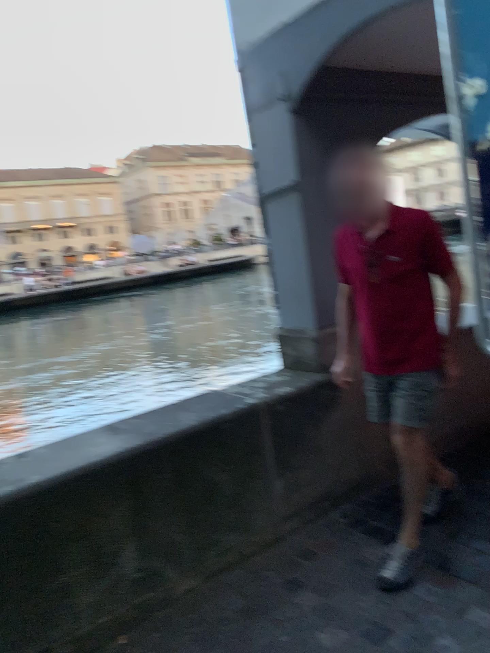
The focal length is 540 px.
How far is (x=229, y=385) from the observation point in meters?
2.72

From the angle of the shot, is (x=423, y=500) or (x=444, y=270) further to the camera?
(x=423, y=500)

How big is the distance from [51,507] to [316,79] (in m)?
2.30

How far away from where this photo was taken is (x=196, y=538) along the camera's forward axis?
2.29 meters

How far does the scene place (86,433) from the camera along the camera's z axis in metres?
2.29

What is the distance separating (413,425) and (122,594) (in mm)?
1316

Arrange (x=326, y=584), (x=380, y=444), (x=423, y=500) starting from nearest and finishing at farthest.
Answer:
1. (x=326, y=584)
2. (x=423, y=500)
3. (x=380, y=444)

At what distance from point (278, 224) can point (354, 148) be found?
61 cm

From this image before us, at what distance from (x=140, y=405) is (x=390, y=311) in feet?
4.09

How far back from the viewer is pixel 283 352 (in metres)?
2.95

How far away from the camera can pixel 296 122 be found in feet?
8.63

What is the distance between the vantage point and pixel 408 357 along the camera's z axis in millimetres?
2143

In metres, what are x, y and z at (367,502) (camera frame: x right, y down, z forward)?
(0.63, 0.93, 2.73)

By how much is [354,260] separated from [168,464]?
112cm

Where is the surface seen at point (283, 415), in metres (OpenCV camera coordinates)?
(0.19, 0.46, 2.56)

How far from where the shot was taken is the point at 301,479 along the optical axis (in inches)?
104

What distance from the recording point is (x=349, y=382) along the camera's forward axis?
278cm

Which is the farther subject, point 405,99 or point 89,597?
point 405,99

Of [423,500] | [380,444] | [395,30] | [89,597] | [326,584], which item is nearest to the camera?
[89,597]

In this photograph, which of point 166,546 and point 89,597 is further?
point 166,546

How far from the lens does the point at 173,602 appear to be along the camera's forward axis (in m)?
2.19

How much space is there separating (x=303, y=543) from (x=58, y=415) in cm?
128

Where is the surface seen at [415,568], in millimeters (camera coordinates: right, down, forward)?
(691, 1002, 2164)
